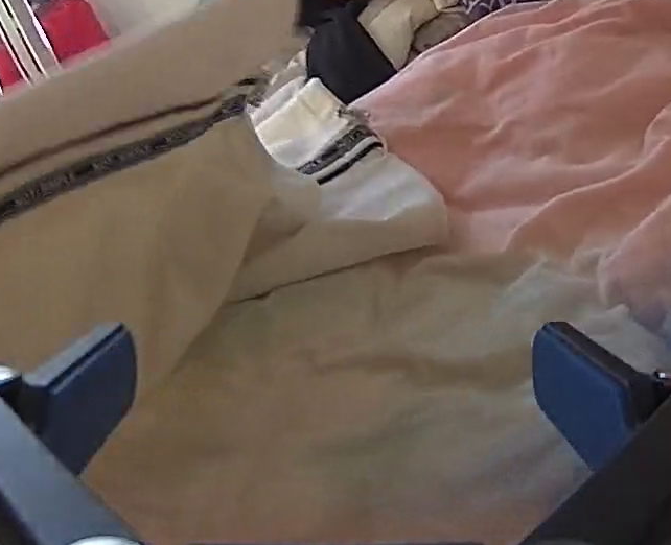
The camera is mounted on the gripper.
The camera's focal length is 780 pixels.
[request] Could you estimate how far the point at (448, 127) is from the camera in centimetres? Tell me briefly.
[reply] Approximately 47.6 centimetres.
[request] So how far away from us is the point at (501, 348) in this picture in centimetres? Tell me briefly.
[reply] About 31.9 centimetres from the camera.
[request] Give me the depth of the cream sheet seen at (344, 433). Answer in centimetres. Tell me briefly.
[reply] 32.3 centimetres or so.
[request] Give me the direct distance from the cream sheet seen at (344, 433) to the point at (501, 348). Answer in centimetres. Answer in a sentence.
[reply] It comes to 7.4 centimetres.
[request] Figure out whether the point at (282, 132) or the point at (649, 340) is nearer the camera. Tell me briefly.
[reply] The point at (649, 340).
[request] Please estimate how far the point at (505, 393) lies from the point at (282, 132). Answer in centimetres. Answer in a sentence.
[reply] The distance is about 31.5 centimetres.
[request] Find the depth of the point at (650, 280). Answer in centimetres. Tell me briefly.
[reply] Roughly 31.5 centimetres from the viewpoint.
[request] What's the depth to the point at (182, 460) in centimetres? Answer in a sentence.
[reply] The point at (182, 460) sits about 35.1 centimetres away.
